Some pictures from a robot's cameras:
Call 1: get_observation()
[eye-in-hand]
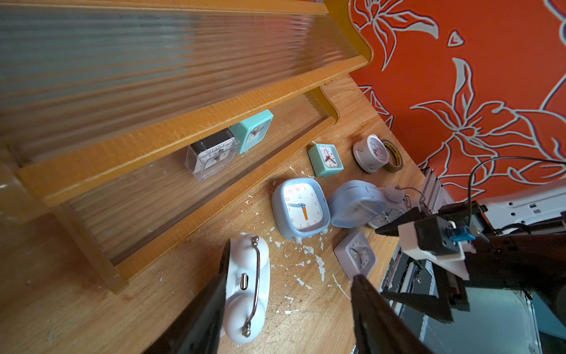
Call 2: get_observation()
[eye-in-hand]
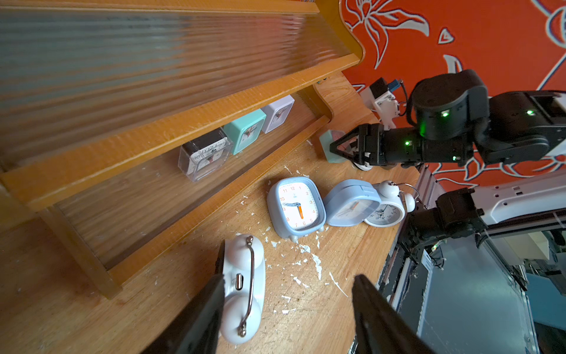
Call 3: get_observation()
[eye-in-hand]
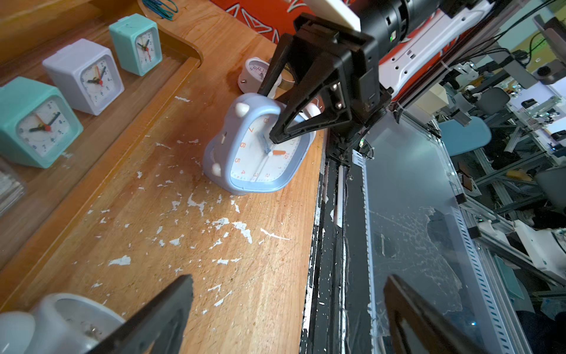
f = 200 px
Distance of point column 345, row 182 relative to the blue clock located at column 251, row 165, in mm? roughly 268 mm
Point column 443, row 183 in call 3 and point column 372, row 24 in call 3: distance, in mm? roughly 652 mm
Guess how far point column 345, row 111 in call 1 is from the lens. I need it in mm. roughly 589 mm
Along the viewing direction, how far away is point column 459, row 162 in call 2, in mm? roughly 289 mm
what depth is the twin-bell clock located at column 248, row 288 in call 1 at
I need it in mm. roughly 186 mm
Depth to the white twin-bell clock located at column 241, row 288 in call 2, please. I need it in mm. roughly 185 mm
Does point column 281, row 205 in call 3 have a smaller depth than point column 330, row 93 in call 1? yes
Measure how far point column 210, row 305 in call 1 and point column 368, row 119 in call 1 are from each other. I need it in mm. roughly 669 mm
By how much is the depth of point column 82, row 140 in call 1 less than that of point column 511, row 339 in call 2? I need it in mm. 422 mm
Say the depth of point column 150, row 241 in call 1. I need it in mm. roughly 232 mm
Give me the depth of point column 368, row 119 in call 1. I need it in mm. roughly 642 mm
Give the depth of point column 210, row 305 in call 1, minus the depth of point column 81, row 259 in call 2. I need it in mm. -97 mm
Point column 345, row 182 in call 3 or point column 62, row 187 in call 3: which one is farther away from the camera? point column 345, row 182 in call 3
